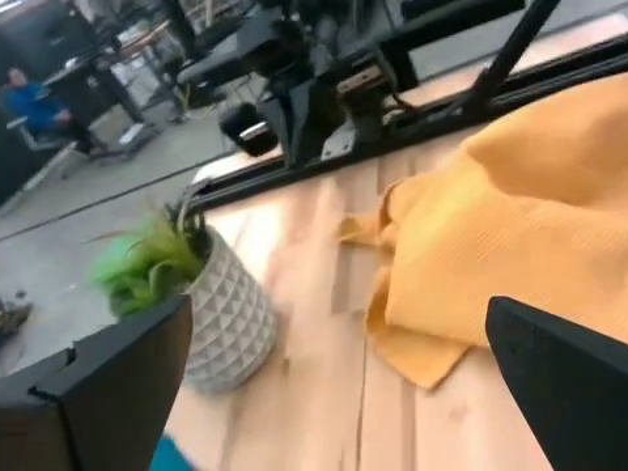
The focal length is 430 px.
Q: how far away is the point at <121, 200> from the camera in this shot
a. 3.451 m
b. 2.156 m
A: a
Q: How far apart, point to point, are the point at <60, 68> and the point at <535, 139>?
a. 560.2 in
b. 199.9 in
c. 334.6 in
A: b
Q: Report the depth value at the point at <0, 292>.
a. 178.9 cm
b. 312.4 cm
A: b
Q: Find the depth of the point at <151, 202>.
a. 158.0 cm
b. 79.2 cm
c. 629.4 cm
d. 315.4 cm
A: d
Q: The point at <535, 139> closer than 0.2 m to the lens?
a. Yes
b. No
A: b
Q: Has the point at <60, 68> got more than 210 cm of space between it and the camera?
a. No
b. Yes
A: b
